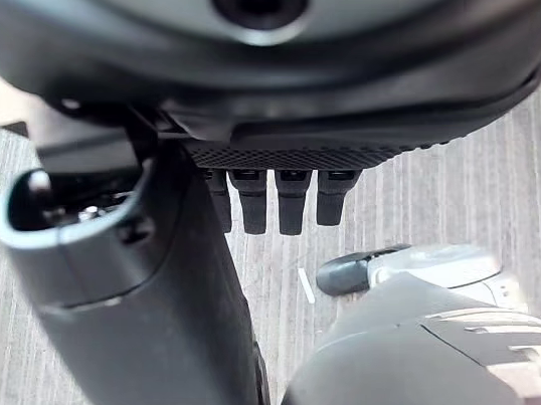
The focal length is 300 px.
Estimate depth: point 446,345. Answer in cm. It's 12.1 cm away.
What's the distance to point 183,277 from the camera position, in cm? Its depth is about 6.3 cm.
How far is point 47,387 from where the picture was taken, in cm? It's about 72.0 cm away.
